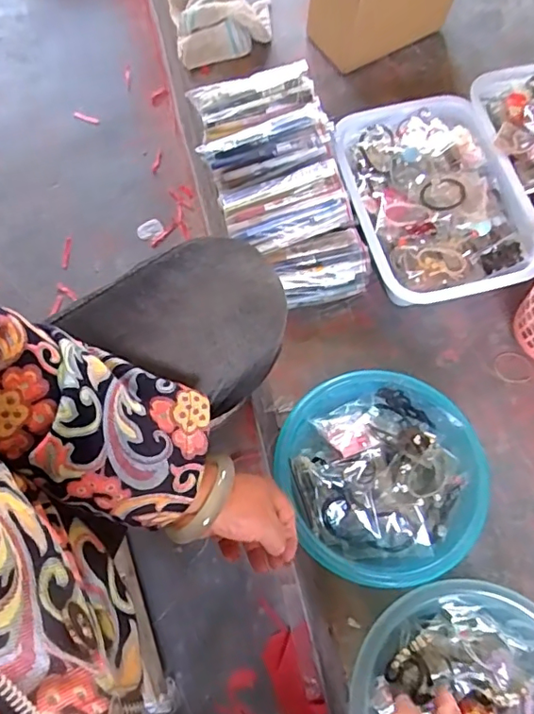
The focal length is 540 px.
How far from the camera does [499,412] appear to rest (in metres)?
0.695

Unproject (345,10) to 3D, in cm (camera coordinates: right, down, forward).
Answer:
(10.5, -46.8, 76.0)

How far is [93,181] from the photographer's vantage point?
993 mm

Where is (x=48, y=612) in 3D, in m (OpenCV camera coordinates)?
(-0.091, 0.106, 0.214)

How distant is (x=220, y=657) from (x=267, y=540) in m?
0.423

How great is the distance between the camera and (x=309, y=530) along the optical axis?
58.4 centimetres

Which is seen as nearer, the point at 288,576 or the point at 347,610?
the point at 347,610

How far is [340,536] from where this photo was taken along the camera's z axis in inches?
23.00

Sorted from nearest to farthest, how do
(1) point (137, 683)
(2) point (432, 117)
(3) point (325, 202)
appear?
(1) point (137, 683)
(3) point (325, 202)
(2) point (432, 117)

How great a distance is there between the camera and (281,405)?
26.32 inches

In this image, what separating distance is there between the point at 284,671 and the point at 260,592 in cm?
10.7

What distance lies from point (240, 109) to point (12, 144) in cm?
51.3

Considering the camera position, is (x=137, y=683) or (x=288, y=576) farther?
(x=288, y=576)

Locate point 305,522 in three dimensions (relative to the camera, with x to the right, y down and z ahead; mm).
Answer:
(41, 182, 585)

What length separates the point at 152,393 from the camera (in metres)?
0.386

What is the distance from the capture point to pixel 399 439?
1.939ft

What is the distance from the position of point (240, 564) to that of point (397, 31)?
2.694 feet

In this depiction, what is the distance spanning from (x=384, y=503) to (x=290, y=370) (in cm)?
20.1

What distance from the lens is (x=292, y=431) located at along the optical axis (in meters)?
0.598

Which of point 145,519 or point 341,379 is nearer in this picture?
point 145,519

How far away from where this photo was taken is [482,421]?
0.689m

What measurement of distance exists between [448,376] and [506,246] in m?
0.175

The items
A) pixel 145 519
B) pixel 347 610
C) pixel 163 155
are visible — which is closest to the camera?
pixel 145 519
